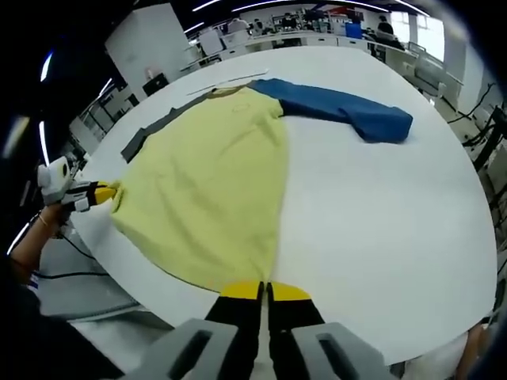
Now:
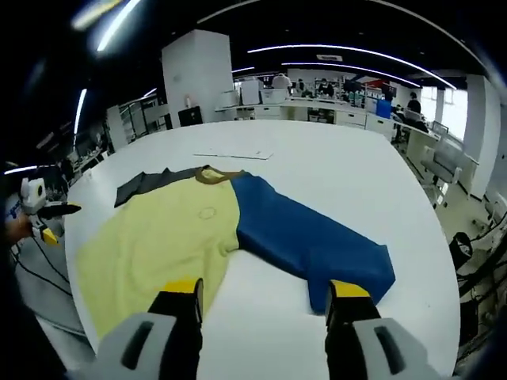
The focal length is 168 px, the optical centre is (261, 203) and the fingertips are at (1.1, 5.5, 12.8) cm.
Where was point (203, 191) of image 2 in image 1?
[224, 100]
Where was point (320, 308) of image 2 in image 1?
[371, 138]
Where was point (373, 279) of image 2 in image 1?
[399, 119]
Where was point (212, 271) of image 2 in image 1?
[275, 127]
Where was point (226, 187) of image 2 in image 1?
[245, 91]
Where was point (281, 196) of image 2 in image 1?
[300, 85]
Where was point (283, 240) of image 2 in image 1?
[319, 102]
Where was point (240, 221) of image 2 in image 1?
[277, 98]
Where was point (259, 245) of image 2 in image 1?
[302, 106]
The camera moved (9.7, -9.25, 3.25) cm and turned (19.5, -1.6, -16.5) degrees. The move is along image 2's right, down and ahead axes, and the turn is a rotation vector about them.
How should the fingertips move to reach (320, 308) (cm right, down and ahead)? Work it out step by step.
Match in image 1: (371, 138)
Lens distortion: too large to triangulate
Estimated depth ≈ 14.0 cm
Right of the camera ≈ 6.1 cm
Down from the camera ≈ 10.8 cm
Offset = (right, down, depth) - fingertips = (6.1, 10.8, 14.0) - (1.1, 5.5, 12.8) = (5.0, 5.3, 1.2) cm
Between the fingers? no
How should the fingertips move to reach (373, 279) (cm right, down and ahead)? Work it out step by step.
Match in image 1: (399, 119)
Lens distortion: too large to triangulate
Estimated depth ≈ 13.7 cm
Right of the camera ≈ 12.1 cm
Down from the camera ≈ 8.2 cm
Offset = (right, down, depth) - fingertips = (12.1, 8.2, 13.7) - (1.1, 5.5, 12.8) = (11.0, 2.7, 0.9) cm
Between the fingers? no
